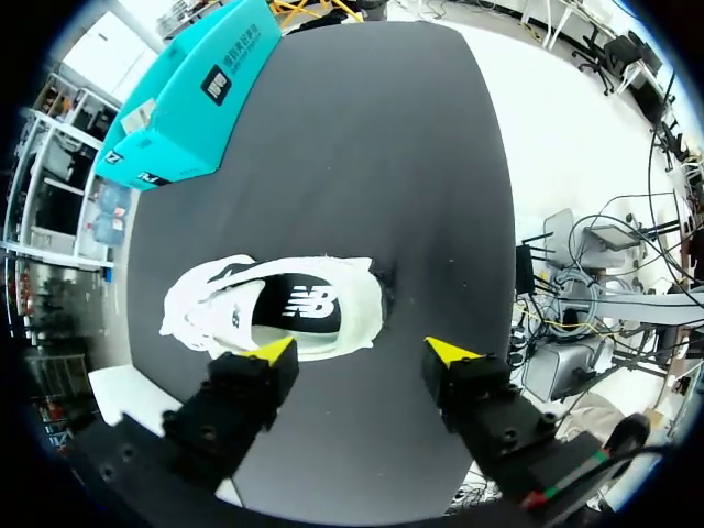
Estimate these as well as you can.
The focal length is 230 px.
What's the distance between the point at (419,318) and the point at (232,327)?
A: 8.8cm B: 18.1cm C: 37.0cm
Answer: B: 18.1cm
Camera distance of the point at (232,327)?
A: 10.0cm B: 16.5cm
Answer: B: 16.5cm
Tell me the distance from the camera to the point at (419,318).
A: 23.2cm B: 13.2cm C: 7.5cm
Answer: A: 23.2cm
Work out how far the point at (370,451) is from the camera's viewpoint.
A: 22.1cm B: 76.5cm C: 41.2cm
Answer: A: 22.1cm
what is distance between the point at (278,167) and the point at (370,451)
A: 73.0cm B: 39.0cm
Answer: B: 39.0cm
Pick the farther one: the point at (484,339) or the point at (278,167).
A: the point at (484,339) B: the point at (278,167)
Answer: B: the point at (278,167)
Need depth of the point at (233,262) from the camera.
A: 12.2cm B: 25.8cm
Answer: B: 25.8cm
